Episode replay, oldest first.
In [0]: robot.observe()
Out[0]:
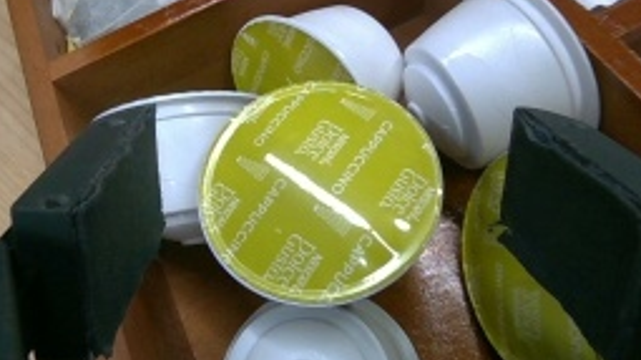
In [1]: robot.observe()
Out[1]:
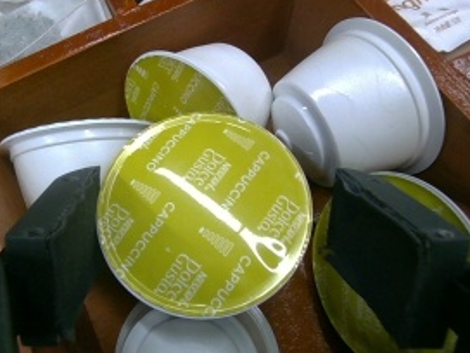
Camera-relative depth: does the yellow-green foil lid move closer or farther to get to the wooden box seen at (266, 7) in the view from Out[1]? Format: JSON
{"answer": "farther"}
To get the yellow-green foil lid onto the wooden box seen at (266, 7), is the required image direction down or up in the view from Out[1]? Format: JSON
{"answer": "up"}
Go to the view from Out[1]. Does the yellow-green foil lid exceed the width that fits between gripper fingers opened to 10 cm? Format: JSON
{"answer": false}
